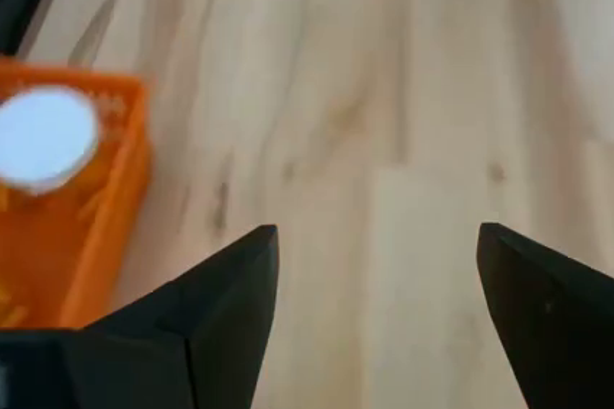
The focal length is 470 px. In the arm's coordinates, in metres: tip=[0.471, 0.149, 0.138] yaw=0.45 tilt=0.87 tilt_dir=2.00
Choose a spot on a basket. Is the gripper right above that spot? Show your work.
Basket: pixel (51, 246)
Where the gripper would land: (354, 344)
Gap right in the picture ≈ -0.155 m
Gap up in the picture ≈ 0.044 m
Picture right, in the arm's axes = (cos(yaw), sin(yaw)) = (cos(0.45), sin(0.45)) = (0.900, 0.435)
Picture up, in the arm's axes = (-sin(yaw), cos(yaw)) = (-0.435, 0.900)
Move = gap right × picture right + gap up × picture up = -0.155 × (0.900, 0.435) + 0.044 × (-0.435, 0.900) = (-0.159, -0.028) m
Target = tip + move = (0.471, 0.149) + (-0.159, -0.028) = (0.312, 0.121) m
Distance to move = √((-0.159)² + (-0.028)²) = 0.161 m
Lined up (within 0.02 m)? 0.161 ≥ 0.02, so no
